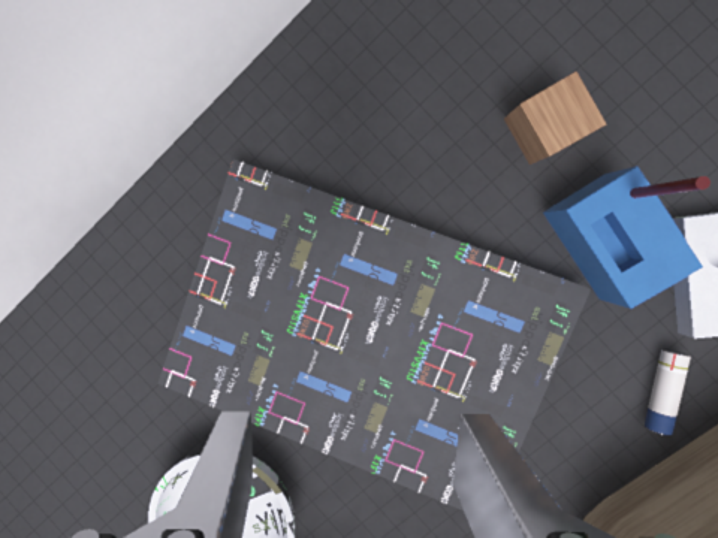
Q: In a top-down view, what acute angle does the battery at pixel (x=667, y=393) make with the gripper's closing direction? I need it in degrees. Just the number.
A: 82
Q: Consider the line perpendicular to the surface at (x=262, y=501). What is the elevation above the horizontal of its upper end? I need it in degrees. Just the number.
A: 90
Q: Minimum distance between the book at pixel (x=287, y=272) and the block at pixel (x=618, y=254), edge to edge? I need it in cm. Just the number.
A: 0.6
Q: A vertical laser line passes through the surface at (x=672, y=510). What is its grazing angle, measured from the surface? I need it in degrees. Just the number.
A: 0
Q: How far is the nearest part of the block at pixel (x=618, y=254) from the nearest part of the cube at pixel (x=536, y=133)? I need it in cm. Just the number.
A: 2.8
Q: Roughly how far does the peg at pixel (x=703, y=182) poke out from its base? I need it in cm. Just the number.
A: 5.2
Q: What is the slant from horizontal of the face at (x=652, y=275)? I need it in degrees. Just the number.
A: 0
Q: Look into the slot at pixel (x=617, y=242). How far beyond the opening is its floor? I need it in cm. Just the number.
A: 1.3
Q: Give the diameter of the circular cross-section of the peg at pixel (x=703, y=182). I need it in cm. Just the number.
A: 0.6
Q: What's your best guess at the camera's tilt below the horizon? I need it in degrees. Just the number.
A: 85
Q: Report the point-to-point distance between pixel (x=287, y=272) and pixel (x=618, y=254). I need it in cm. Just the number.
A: 19.6
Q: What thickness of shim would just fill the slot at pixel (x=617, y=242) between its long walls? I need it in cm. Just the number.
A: 1.3
